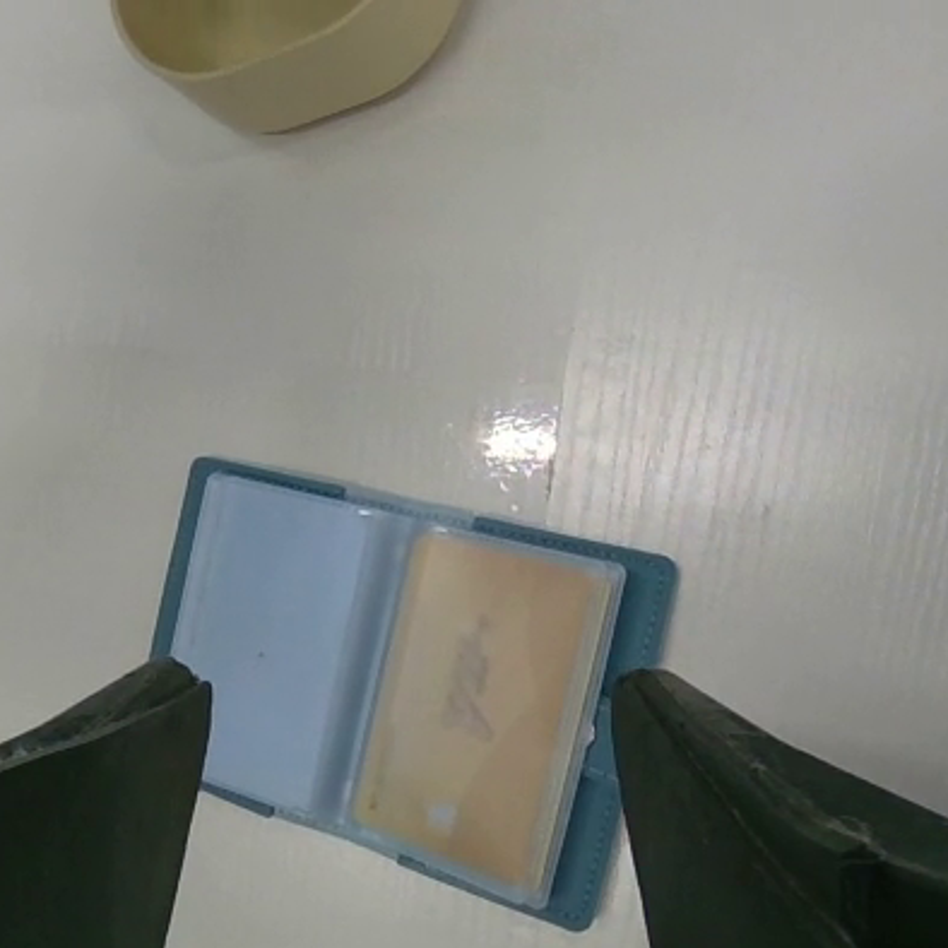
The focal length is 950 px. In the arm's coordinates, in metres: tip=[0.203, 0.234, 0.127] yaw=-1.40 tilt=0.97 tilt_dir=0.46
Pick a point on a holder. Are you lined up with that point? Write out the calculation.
Holder: at (273, 638)
Where the gripper would land if lowered vertically: (573, 657)
Error right in the image: about -0.096 m
Error up in the image: about 0.002 m
Image right, in the arm's axes = (cos(yaw), sin(yaw)) = (cos(-1.40), sin(-1.40)) = (0.170, -0.985)
Image up, in the arm's axes = (-sin(yaw), cos(yaw)) = (0.985, 0.170)
Move = error right * image right + error up * image up = -0.096 * (0.170, -0.985) + 0.002 * (0.985, 0.170) = (-0.014, 0.095) m
Goal = tip + move = (0.203, 0.234) + (-0.014, 0.095) = (0.189, 0.329) m
Length of the move = sqrt((-0.014)^2 + 0.095^2) = 0.096 m
Lined up (within 0.02 m)? 0.096 >= 0.02, so no
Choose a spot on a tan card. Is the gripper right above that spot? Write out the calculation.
Tan card: at (489, 696)
Where the gripper would land if lowered vertically: (573, 657)
Error right in the image: about -0.024 m
Error up in the image: about -0.012 m
Image right, in the arm's axes = (cos(yaw), sin(yaw)) = (cos(-1.40), sin(-1.40)) = (0.170, -0.985)
Image up, in the arm's axes = (-sin(yaw), cos(yaw)) = (0.985, 0.170)
Move = error right * image right + error up * image up = -0.024 * (0.170, -0.985) + (-0.012) * (0.985, 0.170) = (-0.016, 0.022) m
Goal = tip + move = (0.203, 0.234) + (-0.016, 0.022) = (0.187, 0.256) m
Length of the move = sqrt((-0.016)^2 + 0.022^2) = 0.027 m
Lined up (within 0.02 m)? 0.027 >= 0.02, so no
